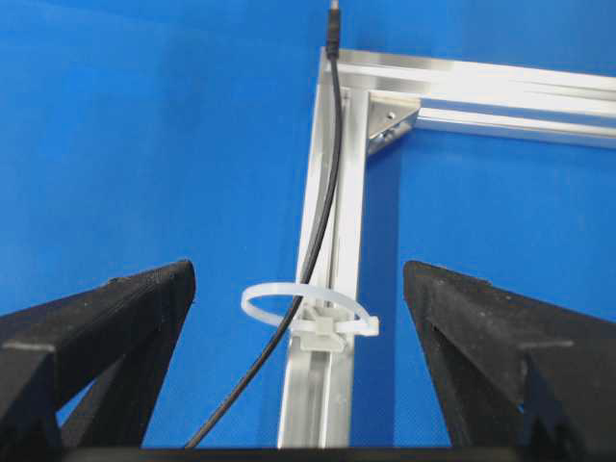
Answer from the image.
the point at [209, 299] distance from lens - 30.3 cm
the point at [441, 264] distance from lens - 31.7 cm
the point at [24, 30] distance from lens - 38.3 cm
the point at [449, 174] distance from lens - 34.1 cm
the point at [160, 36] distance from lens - 38.5 cm
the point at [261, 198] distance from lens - 33.2 cm
